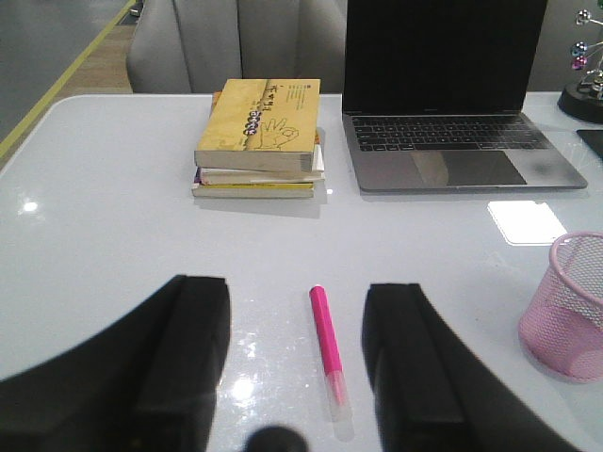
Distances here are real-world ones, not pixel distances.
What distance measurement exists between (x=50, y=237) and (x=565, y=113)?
0.81 m

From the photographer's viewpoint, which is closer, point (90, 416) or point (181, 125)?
point (90, 416)

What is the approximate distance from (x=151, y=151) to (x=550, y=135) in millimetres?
615

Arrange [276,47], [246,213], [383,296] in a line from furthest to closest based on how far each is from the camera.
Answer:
[276,47] > [246,213] > [383,296]

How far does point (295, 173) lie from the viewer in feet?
1.89

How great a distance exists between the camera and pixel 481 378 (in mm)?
77

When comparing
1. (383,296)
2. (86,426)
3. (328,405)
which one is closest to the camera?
(86,426)

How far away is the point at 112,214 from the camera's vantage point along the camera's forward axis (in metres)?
0.56

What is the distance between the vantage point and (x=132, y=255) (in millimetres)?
506

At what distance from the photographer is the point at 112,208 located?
1.867ft

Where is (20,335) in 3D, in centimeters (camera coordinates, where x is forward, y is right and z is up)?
(42.4, -25.7, -11.9)

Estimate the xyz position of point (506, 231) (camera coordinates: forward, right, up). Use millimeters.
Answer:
(551, 242, -31)

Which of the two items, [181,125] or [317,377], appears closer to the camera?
[317,377]

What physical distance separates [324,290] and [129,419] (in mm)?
388

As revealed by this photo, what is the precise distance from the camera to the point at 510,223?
1.842 feet

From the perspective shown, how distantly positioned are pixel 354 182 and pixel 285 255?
6.61 inches

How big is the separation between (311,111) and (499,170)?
27.0 centimetres

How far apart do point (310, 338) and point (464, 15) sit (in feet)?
1.77

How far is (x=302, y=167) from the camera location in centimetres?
56.6

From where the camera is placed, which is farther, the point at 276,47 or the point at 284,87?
the point at 276,47

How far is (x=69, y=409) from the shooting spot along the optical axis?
6.0 centimetres

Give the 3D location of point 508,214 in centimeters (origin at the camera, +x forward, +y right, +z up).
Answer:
(57.6, 25.5, -1.1)

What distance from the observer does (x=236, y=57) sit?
1.07 meters
